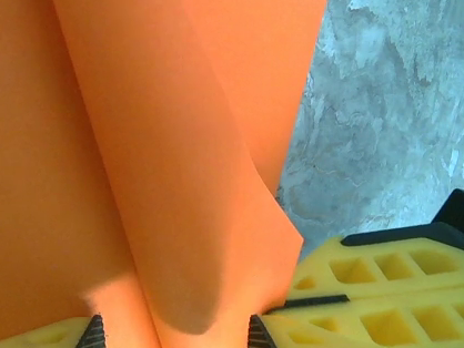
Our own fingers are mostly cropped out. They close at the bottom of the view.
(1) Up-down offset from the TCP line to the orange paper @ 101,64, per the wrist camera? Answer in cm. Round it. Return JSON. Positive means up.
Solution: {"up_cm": 6}
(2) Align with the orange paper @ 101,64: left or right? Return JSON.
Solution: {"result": "left"}
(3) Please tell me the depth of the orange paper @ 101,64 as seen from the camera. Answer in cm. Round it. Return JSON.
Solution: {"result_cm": 7}
